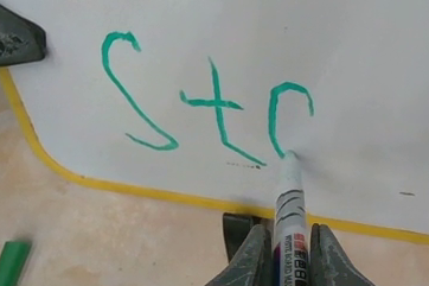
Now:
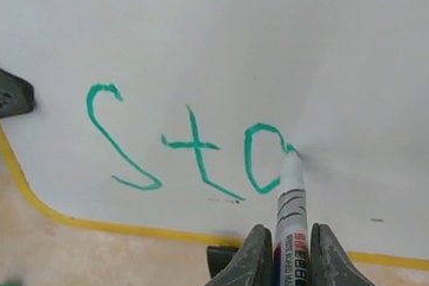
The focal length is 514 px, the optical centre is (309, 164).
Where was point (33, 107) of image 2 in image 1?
[45, 54]
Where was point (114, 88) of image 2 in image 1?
[132, 37]
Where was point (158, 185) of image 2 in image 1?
[174, 145]
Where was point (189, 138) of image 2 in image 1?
[209, 95]
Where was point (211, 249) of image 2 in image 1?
[227, 216]
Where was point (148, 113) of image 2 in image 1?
[167, 67]
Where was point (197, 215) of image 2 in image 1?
[214, 179]
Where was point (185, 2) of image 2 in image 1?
out of view
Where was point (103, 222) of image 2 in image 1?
[116, 182]
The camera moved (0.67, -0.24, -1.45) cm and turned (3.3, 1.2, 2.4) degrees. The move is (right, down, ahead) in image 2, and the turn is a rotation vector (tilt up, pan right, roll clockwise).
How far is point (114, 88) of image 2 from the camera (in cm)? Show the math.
Same point in image 1: (132, 37)
Lens distortion: small
Without the rotation = (132, 37) rotated by (-3.3, -1.2, -2.4) degrees = (118, 75)
Disparity in y = 75 - 88 = -13 px
Pixels from centre = 75 - 164 = -89 px
Depth = (focal length * move down - pixels from centre * move ahead) / disparity = (514 * (-0.24) - (-89) * (-1.45)) / (-13) = (-123.36 - 129.05) / (-13) = -252.41 / (-13) = 19.4 cm
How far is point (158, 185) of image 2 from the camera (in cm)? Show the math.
Same point in image 1: (174, 145)
Lens distortion: small
Without the rotation = (174, 145) rotated by (-3.3, -1.2, -2.4) degrees = (162, 181)
Disparity in x = 162 - 158 = 4 px, too small to triangulate
Depth ≈ 23.4 cm
